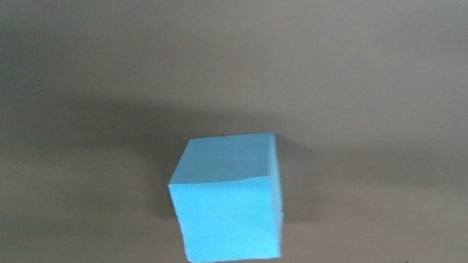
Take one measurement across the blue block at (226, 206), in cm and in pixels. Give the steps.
Real size ≈ 8.2 cm
Opposite edges: (221, 137), (230, 261)
Size in the image = sqrt((230 - 221)^2 + (261 - 137)^2) = 124 px
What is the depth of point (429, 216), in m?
0.333
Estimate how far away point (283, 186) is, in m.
0.323
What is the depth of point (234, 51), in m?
0.283
